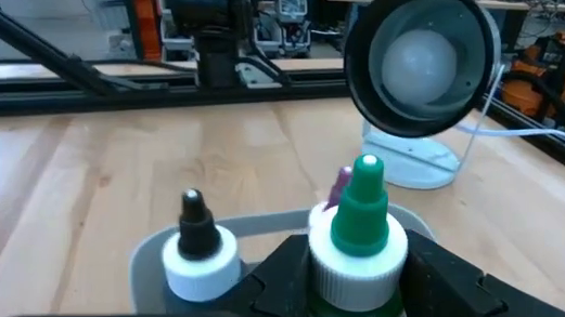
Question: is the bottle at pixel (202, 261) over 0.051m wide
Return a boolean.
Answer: False

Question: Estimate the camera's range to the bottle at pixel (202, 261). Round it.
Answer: 0.12m.

